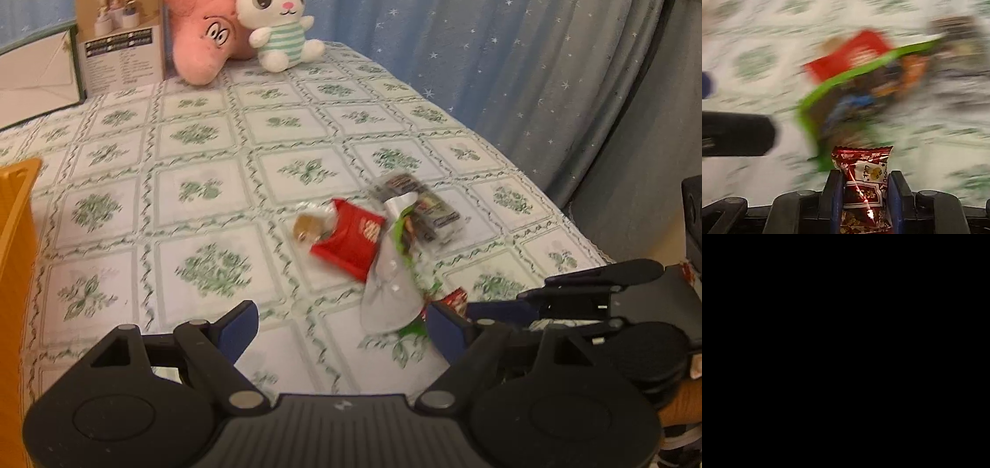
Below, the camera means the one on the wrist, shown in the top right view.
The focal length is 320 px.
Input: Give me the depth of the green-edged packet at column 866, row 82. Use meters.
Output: 0.18
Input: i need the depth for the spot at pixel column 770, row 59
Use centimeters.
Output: 28
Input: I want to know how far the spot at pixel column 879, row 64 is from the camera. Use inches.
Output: 7
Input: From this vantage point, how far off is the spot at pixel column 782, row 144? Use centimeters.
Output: 21
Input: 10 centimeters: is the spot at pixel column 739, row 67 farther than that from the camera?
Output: yes
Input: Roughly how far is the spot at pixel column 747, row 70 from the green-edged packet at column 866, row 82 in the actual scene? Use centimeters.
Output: 14
